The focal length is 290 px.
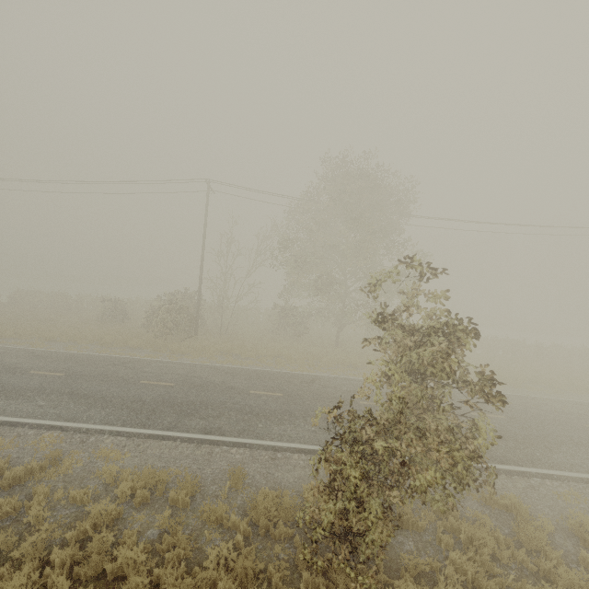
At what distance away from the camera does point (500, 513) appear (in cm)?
777

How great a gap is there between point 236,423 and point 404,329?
23.3ft

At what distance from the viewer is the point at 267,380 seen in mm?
15000

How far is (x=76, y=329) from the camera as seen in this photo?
850 inches

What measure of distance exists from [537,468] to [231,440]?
1011 centimetres

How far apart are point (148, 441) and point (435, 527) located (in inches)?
333

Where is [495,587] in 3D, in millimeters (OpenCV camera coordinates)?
(3822, 5571, 5598)

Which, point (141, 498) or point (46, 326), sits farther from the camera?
point (46, 326)

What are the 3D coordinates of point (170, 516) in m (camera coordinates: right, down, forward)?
(-2.85, 5.11, 6.77)

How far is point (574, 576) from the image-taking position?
5.64 m

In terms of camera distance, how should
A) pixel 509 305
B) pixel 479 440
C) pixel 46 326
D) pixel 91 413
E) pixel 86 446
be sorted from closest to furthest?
pixel 479 440
pixel 86 446
pixel 91 413
pixel 46 326
pixel 509 305

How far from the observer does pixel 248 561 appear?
5.37 metres

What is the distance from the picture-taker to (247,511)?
7.12 meters

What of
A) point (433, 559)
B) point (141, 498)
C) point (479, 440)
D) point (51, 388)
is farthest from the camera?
point (51, 388)

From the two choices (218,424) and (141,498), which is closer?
(141,498)

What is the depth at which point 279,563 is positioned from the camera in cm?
565

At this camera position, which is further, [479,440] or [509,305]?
[509,305]
